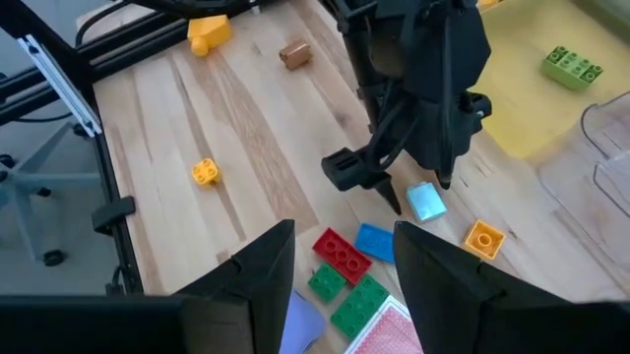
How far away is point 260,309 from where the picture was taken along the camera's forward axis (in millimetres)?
65

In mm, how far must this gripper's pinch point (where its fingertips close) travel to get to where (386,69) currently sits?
175

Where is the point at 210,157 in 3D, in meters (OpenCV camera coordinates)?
(-0.150, -0.029, 0.454)

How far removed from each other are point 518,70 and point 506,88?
38 millimetres

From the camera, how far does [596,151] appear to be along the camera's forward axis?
0.387 meters

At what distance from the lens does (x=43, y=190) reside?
1412 millimetres

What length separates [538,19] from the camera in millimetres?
465

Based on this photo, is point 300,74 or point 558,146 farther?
point 300,74

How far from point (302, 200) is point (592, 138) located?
37.0 cm

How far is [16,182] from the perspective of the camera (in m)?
1.300

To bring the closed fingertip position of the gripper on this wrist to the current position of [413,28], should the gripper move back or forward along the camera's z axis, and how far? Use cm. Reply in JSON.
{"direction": "forward", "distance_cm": 10.0}

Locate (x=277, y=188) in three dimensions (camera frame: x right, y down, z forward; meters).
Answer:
(-0.050, 0.014, 0.423)

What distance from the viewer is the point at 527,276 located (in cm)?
34.4

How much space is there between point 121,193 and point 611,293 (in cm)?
60.3

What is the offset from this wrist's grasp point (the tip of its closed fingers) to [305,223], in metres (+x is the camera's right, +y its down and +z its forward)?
(-0.023, 0.038, 0.290)

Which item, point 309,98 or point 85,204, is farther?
point 85,204

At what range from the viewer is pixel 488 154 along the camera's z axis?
15.91 inches

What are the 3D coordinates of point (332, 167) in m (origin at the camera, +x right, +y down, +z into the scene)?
(0.016, -0.010, 0.312)

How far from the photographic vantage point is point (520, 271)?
0.347m

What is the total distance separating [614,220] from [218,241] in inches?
18.21

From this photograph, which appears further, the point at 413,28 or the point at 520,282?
the point at 413,28

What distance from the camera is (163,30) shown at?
552 millimetres

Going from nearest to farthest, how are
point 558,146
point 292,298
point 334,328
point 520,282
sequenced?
1. point 520,282
2. point 292,298
3. point 334,328
4. point 558,146

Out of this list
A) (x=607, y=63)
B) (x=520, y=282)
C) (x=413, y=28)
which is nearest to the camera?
(x=520, y=282)

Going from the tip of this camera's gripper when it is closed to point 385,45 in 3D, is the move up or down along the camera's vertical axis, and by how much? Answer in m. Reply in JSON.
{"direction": "up", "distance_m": 0.116}

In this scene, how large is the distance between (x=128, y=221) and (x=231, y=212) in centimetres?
14.6

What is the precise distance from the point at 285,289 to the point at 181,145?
1.417 feet
